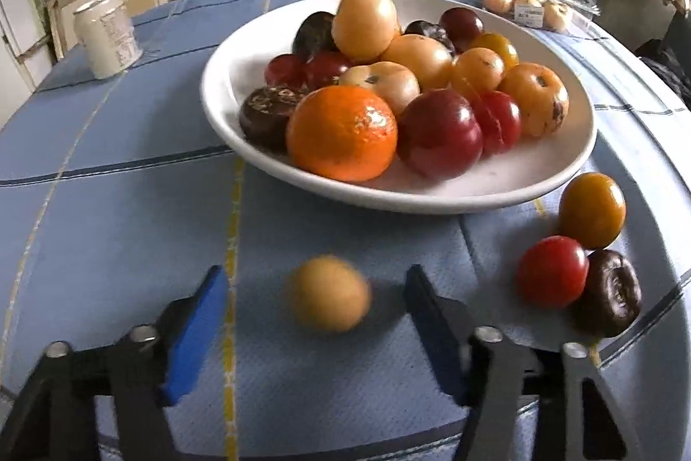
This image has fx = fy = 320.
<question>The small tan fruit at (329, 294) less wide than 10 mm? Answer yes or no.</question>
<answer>no</answer>
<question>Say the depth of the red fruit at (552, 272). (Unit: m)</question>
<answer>0.095 m</answer>
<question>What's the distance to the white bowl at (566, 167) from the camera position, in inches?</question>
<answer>4.5 in</answer>
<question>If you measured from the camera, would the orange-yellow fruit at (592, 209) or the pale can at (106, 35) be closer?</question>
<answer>the orange-yellow fruit</answer>
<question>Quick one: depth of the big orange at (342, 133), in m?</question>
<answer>0.114 m</answer>
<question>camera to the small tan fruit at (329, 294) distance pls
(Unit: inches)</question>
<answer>4.0 in</answer>
